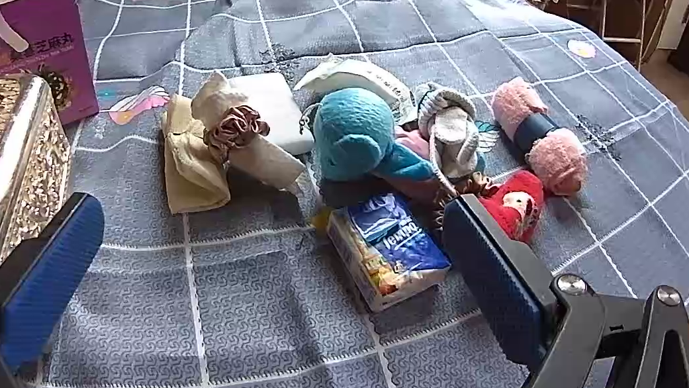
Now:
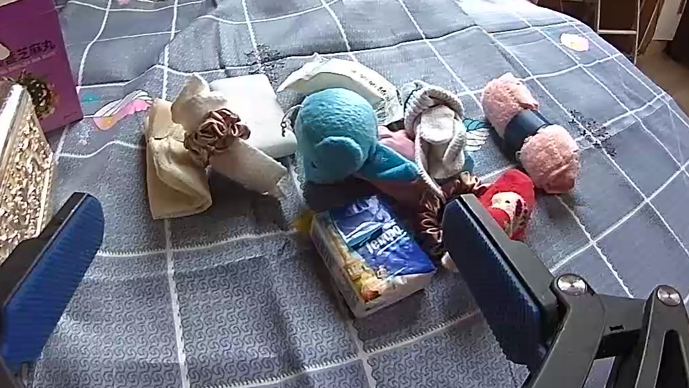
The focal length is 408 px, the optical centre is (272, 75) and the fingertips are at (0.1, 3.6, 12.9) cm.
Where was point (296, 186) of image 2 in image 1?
[312, 183]
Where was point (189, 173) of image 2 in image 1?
[208, 168]
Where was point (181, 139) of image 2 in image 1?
[200, 135]
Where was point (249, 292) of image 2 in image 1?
[267, 287]
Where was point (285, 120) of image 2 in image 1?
[303, 118]
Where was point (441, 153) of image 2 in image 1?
[455, 154]
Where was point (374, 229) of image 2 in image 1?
[390, 225]
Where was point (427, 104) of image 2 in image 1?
[442, 105]
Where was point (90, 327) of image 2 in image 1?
[108, 320]
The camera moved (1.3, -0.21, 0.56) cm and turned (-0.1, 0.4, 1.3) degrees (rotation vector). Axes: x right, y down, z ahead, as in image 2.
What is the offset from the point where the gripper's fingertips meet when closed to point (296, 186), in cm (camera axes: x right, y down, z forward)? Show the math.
Match in image 1: (312, 183)
Lens distortion: small
Corrected for the turn = (312, 183) rotated by (0.1, -0.4, -1.3) degrees = (312, 181)
Shift in x = 312 - 296 = 16 px
Pixels from centre = 312 - 272 = 40 px
Depth = (focal length * move right - pixels from centre * move ahead) / shift = (408 * 1.3 - 40 * 0.56) / 16 = (530.4 - 22.4) / 16 = 508 / 16 = 31.8 cm
Right of the camera: about 1.9 cm
Down from the camera: about 8.9 cm
From the fingertips = (right, down, depth) - fingertips = (1.9, 8.9, 31.8) - (0.1, 3.6, 12.9) = (1.8, 5.3, 18.9) cm
If I closed now, would that point be between the fingertips? no
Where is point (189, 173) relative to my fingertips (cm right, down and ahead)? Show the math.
Match in image 1: (208, 168)
Lens distortion: too large to triangulate
Depth by eye: about 28.4 cm
Right of the camera: about -6.0 cm
Down from the camera: about 7.0 cm
From the fingertips = (right, down, depth) - fingertips = (-6.0, 7.0, 28.4) - (0.1, 3.6, 12.9) = (-6.1, 3.4, 15.5) cm
If I closed now, would that point be between the fingertips? no
